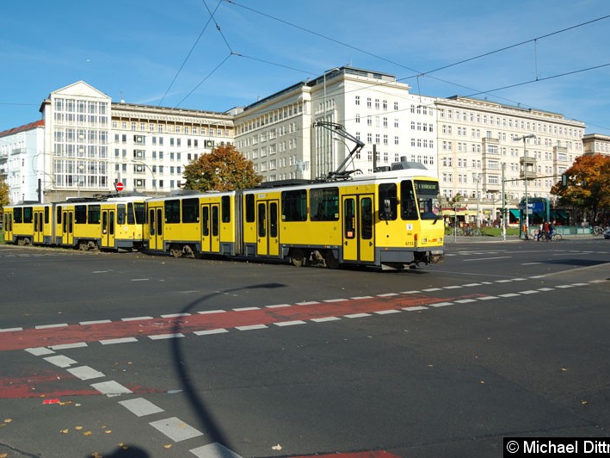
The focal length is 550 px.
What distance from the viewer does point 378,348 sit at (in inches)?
309

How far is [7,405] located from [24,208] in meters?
40.7

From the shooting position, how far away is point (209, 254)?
30265 mm

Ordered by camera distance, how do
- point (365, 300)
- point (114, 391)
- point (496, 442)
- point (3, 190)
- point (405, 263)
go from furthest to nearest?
point (3, 190) → point (405, 263) → point (365, 300) → point (114, 391) → point (496, 442)

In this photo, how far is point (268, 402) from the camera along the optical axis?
5446 mm

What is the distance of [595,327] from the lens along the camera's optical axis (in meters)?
9.41

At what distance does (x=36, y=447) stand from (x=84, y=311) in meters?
6.94

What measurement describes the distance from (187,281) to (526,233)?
153ft

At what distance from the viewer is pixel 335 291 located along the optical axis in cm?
1398

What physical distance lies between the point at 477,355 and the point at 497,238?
51.0 metres

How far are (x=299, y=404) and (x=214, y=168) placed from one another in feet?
196

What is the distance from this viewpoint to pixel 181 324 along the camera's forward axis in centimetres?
950

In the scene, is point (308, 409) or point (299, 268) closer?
point (308, 409)

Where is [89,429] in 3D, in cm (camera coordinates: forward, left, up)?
(470, 185, -172)

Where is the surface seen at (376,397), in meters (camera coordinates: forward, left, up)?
(5.61, -0.72, -1.70)

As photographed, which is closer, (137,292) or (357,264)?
(137,292)

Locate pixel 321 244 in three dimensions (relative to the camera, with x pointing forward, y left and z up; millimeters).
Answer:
(20788, -613, -599)

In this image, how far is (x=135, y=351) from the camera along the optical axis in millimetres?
7555

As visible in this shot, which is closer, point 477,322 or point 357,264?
point 477,322

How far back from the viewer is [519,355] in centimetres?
740

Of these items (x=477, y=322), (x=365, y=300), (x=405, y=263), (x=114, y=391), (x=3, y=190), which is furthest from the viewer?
(x=3, y=190)

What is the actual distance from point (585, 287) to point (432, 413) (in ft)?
40.1

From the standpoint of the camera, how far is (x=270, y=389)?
5.87 metres
